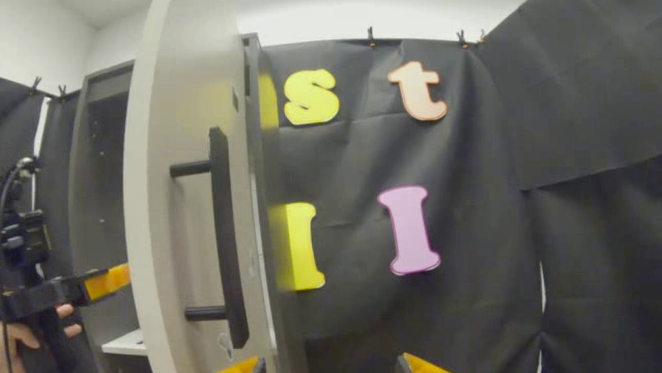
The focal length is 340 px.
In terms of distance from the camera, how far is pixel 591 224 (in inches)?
27.15

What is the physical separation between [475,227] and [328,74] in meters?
0.734

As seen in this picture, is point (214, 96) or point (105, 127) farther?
point (105, 127)

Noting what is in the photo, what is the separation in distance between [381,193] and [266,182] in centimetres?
54.7

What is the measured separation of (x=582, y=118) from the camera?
68.1cm

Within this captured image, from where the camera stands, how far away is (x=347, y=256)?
954 mm

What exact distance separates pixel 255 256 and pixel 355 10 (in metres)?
1.260

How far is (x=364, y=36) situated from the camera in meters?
1.148

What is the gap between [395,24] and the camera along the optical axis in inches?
46.50

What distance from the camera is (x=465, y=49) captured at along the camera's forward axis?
1053 millimetres

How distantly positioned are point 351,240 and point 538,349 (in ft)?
2.522

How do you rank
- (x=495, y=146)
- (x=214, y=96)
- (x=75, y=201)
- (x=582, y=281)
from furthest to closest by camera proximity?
(x=495, y=146) → (x=582, y=281) → (x=75, y=201) → (x=214, y=96)

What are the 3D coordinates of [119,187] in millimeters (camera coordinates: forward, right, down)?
(587, -432, -14)

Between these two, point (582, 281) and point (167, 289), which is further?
point (582, 281)

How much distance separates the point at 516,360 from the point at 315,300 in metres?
0.714

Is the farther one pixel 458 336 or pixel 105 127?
pixel 458 336

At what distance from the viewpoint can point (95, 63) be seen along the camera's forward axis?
143.1cm

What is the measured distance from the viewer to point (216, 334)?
193 millimetres

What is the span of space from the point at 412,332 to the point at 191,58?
961mm

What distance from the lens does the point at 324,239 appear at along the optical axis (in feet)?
3.192

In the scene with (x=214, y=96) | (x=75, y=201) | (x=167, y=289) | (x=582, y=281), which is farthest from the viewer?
(x=582, y=281)

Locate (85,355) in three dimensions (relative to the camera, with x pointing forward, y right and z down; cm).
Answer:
(78.7, -87.7, 63.3)

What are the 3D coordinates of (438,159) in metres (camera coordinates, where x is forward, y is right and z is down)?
(0.975, 0.325, -0.101)
